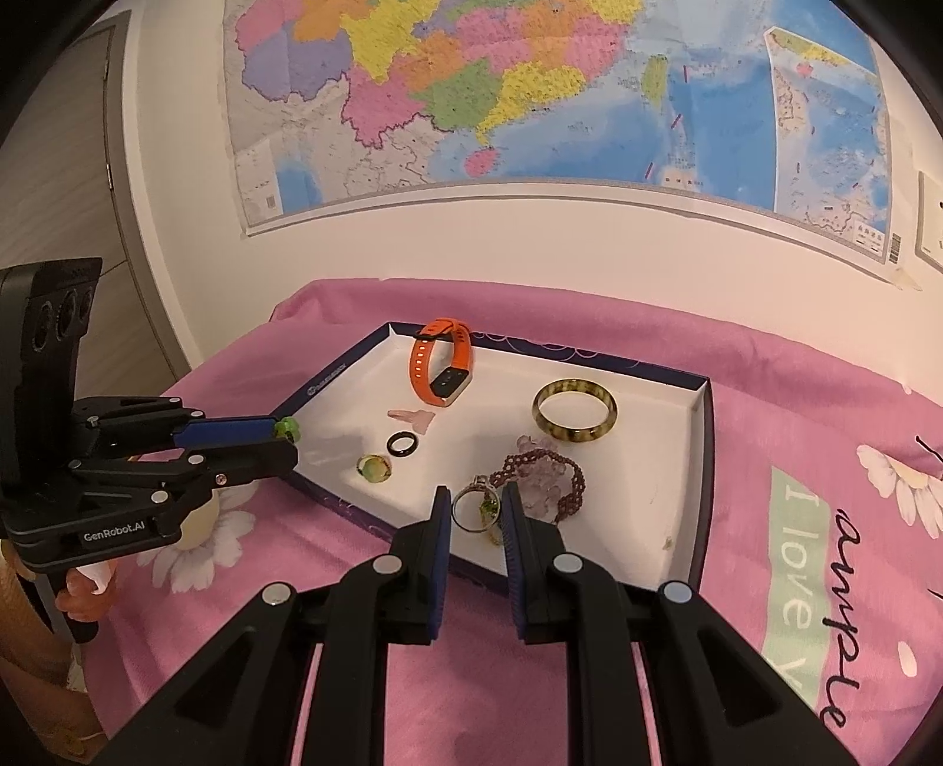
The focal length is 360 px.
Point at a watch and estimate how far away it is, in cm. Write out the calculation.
Pixel: (453, 379)
Opposite edges: (438, 406), (443, 318)
Size in the image = √((443 - 438)² + (406 - 318)²) = 88 px
Physical size ≈ 6.6 cm
Distance from the camera = focal length × physical size / size in the image = 360 × 6.6 / 88 = 27.0 cm
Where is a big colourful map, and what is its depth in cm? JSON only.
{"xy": [361, 136], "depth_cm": 32.7}
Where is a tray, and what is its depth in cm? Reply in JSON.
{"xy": [643, 519], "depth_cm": 18.4}
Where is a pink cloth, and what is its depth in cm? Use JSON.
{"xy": [493, 682], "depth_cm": 12.8}
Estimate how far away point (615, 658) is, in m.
0.050
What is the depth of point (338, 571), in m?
0.180
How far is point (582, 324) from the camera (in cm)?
32.8
